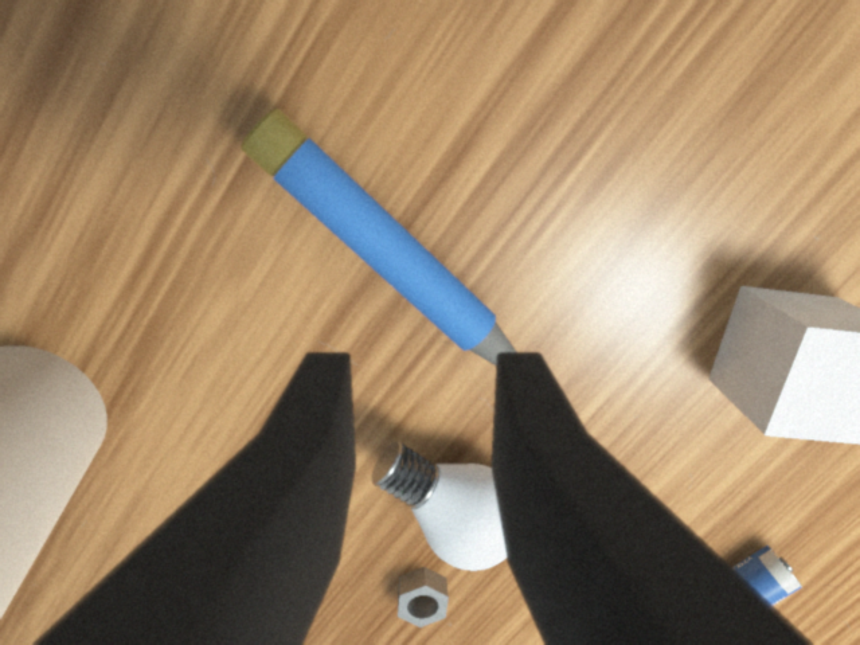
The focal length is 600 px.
To reach the cube @ (793, 364), the hand has to go right.
The gripper is lined up with the nut @ (422, 606) once it moves 0.0 in left and 5.8 in down.
Depth-wise, along the approach, the nut @ (422, 606) lies in front of the fingers by 3.6 in.
Going by the hand-eye camera, the hand must shift toward the bulb @ (446, 505) down.
The lateral and vertical move bringing the gripper in line with the marker @ (372, 234) is 0.6 in left and 0.4 in up.
Along the gripper's own axes, pixel (413, 124) is offset from the fingertips by 0.1 in left, 1.6 in up and 3.8 in forward.
Pixel (335, 46) sits 4.6 in from the gripper's fingertips.
